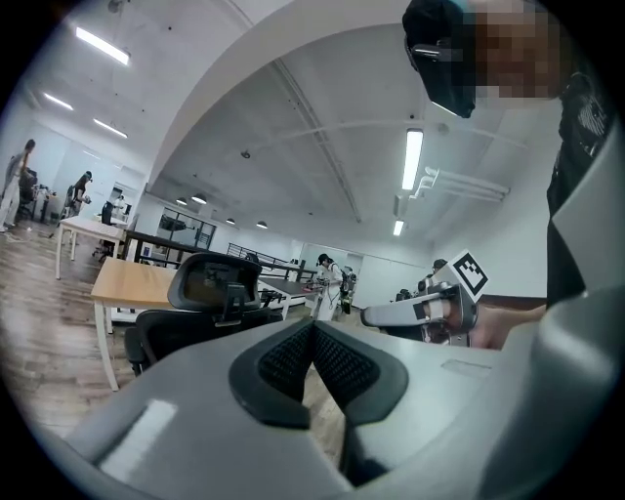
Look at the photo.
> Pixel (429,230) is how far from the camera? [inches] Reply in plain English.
From the lens, pixel (429,230) is about 160.9 inches away.
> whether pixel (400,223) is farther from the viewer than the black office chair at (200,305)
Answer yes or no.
Yes.
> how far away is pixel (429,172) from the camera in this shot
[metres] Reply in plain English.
The z-distance from the camera to pixel (429,172) is 1.586 metres.
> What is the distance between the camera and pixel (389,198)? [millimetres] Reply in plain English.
Pixel (389,198) lies at roughly 3734 millimetres from the camera.
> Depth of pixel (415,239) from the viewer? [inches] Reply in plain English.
The z-distance from the camera to pixel (415,239) is 193.7 inches.
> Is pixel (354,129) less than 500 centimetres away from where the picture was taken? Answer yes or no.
Yes.
